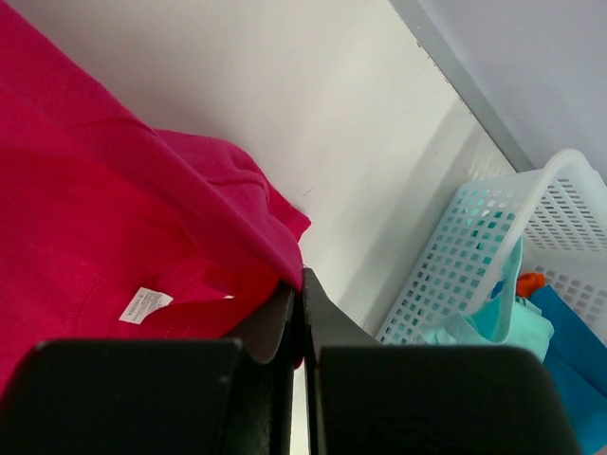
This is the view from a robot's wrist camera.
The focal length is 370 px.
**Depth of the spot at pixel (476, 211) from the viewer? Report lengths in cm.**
33.8 centimeters

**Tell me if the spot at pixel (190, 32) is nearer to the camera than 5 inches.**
no

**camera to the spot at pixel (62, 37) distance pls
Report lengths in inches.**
8.3 inches

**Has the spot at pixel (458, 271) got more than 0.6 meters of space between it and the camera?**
no

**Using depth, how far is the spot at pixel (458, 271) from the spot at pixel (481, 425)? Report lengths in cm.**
31.3 centimeters

